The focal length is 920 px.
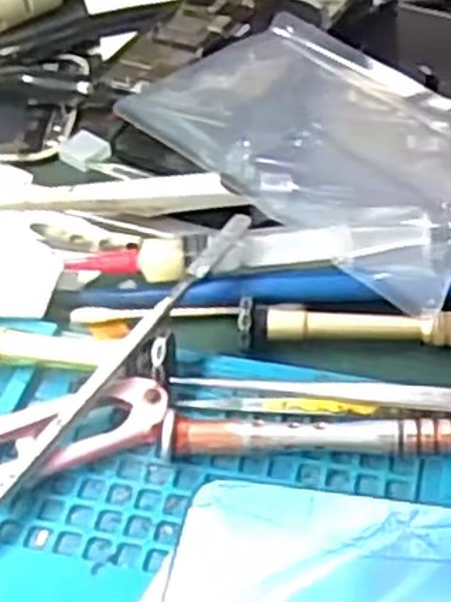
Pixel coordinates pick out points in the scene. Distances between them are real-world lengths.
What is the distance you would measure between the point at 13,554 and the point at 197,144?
0.452 feet

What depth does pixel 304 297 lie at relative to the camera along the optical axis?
286 mm

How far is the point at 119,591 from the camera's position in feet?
0.765

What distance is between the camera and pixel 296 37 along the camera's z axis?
349 mm

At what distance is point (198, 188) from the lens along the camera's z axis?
29.7 cm

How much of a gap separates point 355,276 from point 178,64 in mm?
121

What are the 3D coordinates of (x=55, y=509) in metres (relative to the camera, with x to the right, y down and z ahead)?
(-0.044, 0.054, 0.250)

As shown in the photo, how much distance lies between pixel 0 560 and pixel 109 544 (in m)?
0.027

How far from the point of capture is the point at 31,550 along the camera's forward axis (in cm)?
24.3

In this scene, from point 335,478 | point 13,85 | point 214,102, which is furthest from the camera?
point 13,85

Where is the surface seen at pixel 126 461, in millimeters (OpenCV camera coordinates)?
(-26, 43, 258)

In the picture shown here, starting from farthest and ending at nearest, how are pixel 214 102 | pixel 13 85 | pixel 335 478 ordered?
pixel 13 85
pixel 214 102
pixel 335 478

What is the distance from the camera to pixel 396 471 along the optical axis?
249 mm

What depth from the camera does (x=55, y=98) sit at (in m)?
0.364

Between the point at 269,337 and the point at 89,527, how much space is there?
0.246 feet

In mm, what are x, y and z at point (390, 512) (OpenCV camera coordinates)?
(42, 53, 231)

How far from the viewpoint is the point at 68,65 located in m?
0.389

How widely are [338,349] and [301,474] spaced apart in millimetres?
43

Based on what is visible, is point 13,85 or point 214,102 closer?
point 214,102

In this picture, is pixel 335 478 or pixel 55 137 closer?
pixel 335 478

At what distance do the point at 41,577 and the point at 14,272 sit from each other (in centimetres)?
9.8

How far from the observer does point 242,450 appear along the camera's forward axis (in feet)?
0.825
